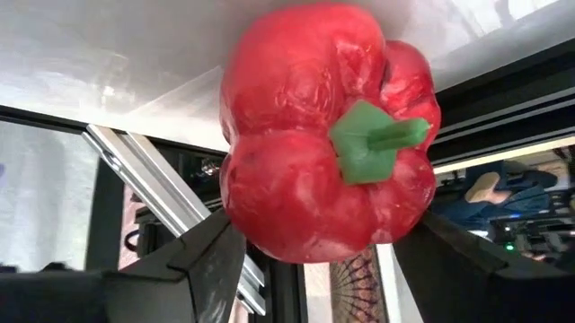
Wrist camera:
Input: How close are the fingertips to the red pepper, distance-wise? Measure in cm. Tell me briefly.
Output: Distance is 4.8 centimeters.
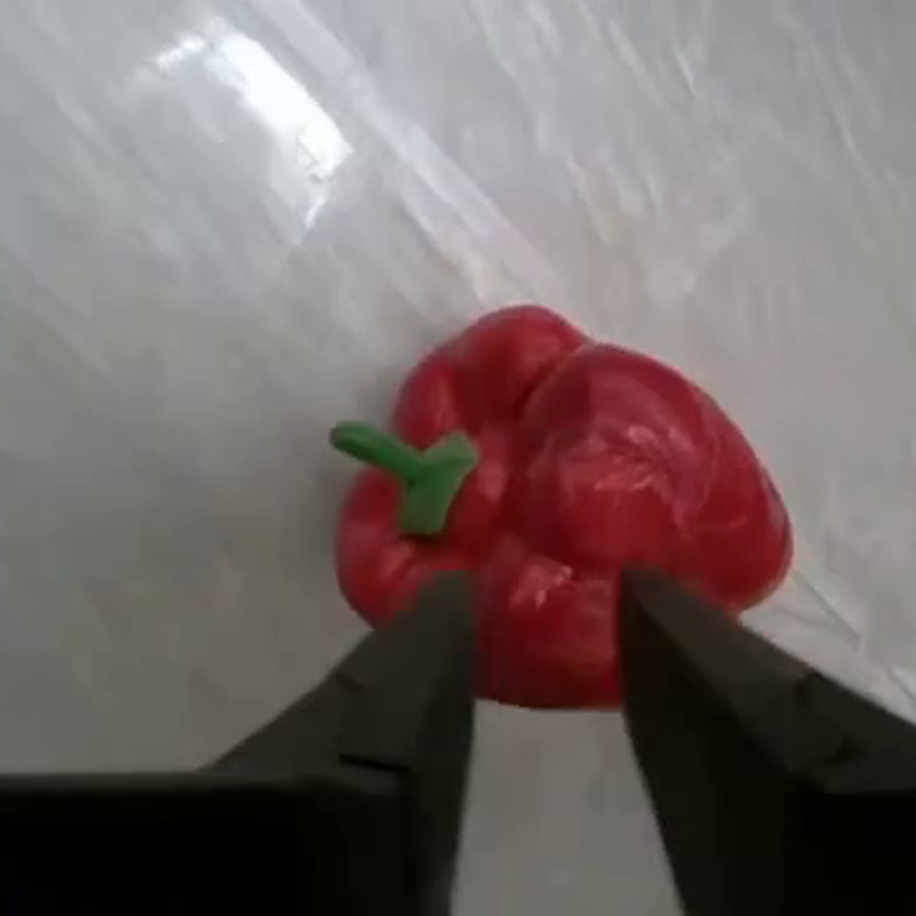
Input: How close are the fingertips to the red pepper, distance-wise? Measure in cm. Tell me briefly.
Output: Distance is 2.5 centimeters.
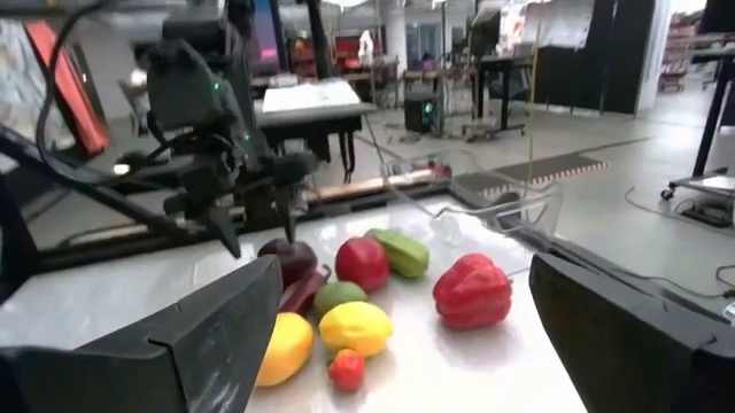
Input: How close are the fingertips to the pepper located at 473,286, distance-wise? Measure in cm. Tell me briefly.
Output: Distance is 28.5 centimeters.
